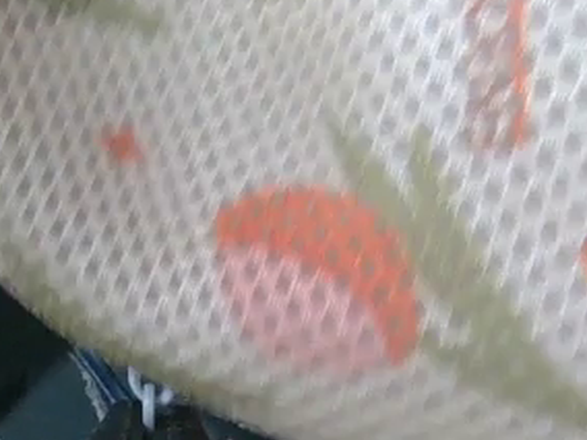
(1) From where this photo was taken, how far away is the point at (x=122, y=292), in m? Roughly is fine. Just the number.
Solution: 0.11
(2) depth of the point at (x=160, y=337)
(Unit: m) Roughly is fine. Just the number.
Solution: 0.11
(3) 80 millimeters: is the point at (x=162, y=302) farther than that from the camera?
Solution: yes
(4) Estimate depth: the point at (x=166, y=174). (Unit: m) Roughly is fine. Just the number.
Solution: 0.12
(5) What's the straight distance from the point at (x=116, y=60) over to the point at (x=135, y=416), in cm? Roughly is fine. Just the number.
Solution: 5
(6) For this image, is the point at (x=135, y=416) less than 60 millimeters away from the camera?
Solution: no
